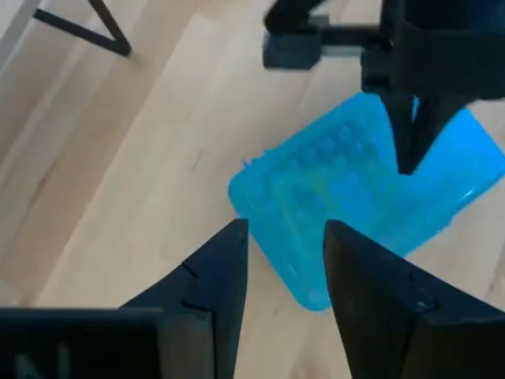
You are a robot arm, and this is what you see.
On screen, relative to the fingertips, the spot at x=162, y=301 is lower.
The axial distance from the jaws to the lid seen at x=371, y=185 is 185 millimeters.
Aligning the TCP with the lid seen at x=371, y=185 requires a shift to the right.
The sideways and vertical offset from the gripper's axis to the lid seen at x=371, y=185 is 85 millimeters right and 56 millimeters down.
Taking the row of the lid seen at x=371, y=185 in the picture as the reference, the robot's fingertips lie below it.
